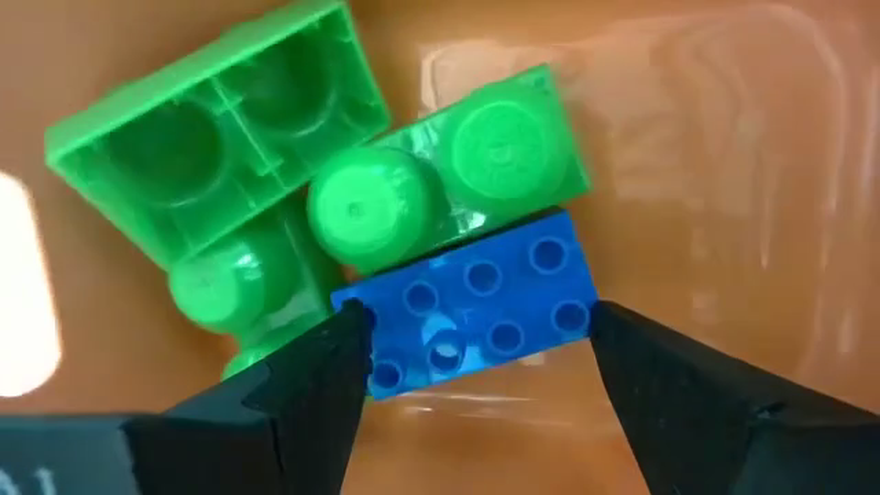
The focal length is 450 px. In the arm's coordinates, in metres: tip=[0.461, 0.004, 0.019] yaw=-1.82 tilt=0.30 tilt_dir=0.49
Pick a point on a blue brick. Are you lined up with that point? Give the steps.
Blue brick: pixel (473, 310)
Spot straight below the gripper: (485, 329)
Offset right in the picture ~ -0.002 m
Offset up in the picture ~ 0.008 m
Picture right, in the arm's axes = (cos(yaw), sin(yaw)) = (cos(-1.82), sin(-1.82)) = (-0.247, -0.969)
Picture up, in the arm's axes = (-sin(yaw), cos(yaw)) = (0.969, -0.247)
Move = offset right * picture right + offset up * picture up = -0.002 * (-0.247, -0.969) + 0.008 * (0.969, -0.247) = (0.008, 0.000) m
Target = tip + move = (0.461, 0.004) + (0.008, 0.000) = (0.469, 0.004) m
Distance to move = sqrt(0.008**2 + 0.000**2) = 0.008 m
Lined up (within 0.02 m)? 0.008 < 0.02, so yes
